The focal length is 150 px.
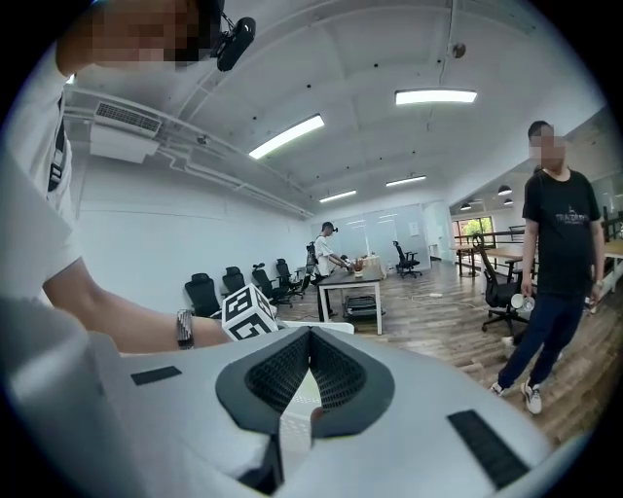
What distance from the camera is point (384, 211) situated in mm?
4803

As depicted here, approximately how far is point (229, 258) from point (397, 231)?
510.1 centimetres

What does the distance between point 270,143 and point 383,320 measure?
307.9cm

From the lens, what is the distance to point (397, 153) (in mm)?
3449

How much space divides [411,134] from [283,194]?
3.931 m

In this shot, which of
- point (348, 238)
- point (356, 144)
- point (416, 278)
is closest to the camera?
point (356, 144)

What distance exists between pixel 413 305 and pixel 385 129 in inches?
145.80

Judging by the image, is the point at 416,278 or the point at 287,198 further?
the point at 287,198

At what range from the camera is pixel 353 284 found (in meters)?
1.763

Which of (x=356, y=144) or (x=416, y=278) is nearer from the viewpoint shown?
(x=356, y=144)

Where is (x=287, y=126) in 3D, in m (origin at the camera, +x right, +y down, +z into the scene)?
(-0.465, -2.356, 2.278)

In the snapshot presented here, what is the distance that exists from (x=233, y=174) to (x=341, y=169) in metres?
3.120

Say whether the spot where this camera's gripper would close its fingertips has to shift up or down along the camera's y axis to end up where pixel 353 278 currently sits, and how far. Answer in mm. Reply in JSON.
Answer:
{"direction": "down", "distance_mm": 320}

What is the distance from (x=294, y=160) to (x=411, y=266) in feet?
14.697

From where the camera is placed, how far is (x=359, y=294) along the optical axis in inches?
132.99

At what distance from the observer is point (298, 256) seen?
5.065 m

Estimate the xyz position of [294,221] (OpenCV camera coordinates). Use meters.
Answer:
(-0.634, -1.068, 5.152)

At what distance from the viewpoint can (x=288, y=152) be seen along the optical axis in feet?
10.010

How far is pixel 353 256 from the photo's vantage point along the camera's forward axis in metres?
5.334

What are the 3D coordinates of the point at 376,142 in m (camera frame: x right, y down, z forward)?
(1.585, -2.702, 2.992)

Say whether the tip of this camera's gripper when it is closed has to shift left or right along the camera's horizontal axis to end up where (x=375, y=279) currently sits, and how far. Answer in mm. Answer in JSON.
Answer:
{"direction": "right", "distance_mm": 762}

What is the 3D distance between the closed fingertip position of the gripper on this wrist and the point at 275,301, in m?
3.760

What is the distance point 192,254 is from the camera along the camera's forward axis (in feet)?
6.873

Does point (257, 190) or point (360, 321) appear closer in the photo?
point (360, 321)

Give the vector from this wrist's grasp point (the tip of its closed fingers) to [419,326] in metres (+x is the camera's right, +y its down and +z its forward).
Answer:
(1.448, 0.962, 1.496)

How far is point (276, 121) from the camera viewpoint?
6.850 ft

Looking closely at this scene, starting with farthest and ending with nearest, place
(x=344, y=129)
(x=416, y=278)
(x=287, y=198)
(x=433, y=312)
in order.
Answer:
(x=287, y=198) → (x=416, y=278) → (x=344, y=129) → (x=433, y=312)
